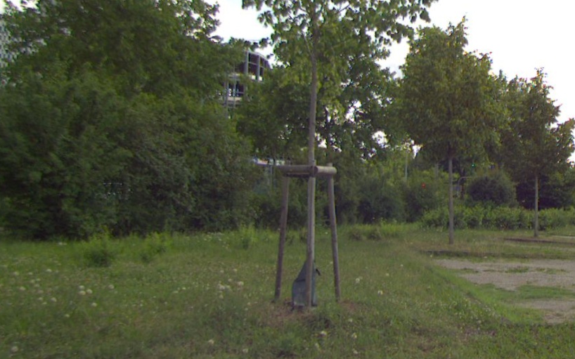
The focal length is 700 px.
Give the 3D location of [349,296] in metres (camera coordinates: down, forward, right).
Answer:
(1.25, 7.75, 0.69)

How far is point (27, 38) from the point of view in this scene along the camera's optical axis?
1082 inches

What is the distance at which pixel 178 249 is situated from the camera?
1392 centimetres

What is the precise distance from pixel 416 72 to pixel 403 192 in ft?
51.4

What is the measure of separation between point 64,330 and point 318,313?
84.1 inches

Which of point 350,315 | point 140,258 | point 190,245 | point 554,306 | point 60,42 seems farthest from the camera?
point 60,42

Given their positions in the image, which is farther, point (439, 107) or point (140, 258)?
point (439, 107)

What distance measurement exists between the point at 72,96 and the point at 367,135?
24.7 m

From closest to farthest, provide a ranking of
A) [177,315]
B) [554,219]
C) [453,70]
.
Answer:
[177,315], [453,70], [554,219]

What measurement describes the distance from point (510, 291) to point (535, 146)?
15.7 meters

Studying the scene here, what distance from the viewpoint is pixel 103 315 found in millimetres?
6544

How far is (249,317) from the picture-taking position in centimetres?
645

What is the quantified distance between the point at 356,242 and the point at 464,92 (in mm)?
4947

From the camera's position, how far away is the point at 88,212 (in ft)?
56.1

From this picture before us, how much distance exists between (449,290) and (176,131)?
1347 centimetres

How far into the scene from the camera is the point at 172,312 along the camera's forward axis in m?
6.90

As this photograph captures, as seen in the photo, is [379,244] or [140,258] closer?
[140,258]

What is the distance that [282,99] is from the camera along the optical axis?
3863 centimetres

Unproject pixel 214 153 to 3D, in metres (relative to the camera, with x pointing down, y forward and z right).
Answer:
(-0.68, 19.97, -1.90)

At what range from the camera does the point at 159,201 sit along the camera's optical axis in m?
18.6

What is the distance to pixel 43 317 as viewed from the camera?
6.77 m

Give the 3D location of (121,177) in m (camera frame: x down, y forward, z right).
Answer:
(-0.04, 18.39, -3.97)
